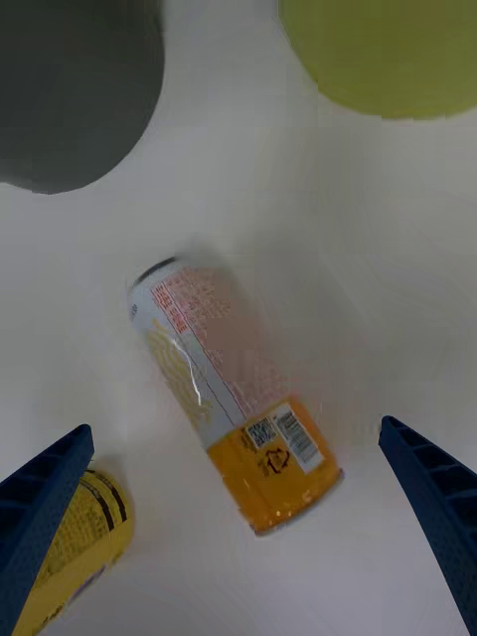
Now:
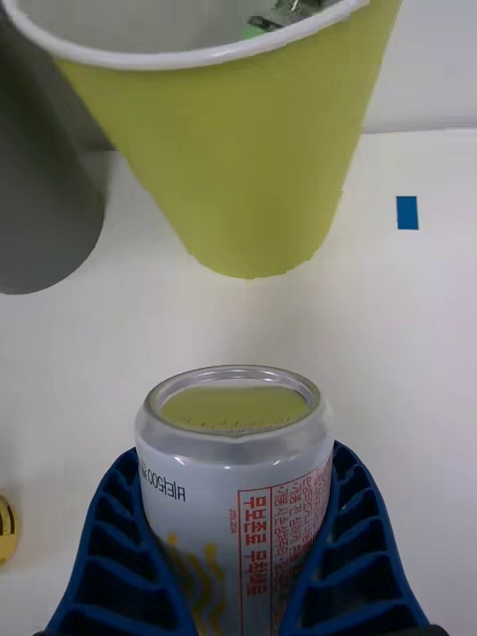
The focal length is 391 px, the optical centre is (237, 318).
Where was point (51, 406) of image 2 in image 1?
[140, 350]
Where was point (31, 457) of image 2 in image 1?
[128, 419]
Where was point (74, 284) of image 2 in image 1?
[137, 165]
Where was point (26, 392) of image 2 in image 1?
[103, 331]
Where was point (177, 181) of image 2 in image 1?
out of view
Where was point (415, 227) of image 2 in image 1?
out of view
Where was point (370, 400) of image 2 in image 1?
out of view
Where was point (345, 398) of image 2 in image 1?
out of view
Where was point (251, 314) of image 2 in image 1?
[443, 179]
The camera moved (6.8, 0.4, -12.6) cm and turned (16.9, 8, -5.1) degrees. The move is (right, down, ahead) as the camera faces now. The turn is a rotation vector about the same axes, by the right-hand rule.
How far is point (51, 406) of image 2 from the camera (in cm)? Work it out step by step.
In image 1: (140, 350)
Lens distortion: small
Without the rotation = (140, 350) rotated by (-16.9, -8, 5.1) degrees = (62, 465)
Shift in y = 465 − 406 = 59 px
Pixels from centre = 465 − 318 = 147 px
Depth = (focal length × move down − pixels from centre × move ahead) ÷ shift = (391 × 0.4 − 147 × (-12.6)) ÷ 59 = (156.4 − (-1852.2)) ÷ 59 = 2008.6 ÷ 59 = 34.0 cm
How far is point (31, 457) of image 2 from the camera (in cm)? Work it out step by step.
In image 1: (128, 419)
Lens distortion: small
Without the rotation = (128, 419) rotated by (-16.9, -8, 5.1) degrees = (30, 551)
Shift in y = 551 − 457 = 94 px
Pixels from centre = 551 − 318 = 233 px
Depth = (focal length × move down − pixels from centre × move ahead) ÷ shift = (391 × 0.4 − 233 × (-12.6)) ÷ 94 = (156.4 − (-2935.8)) ÷ 94 = 3092.2 ÷ 94 = 32.9 cm
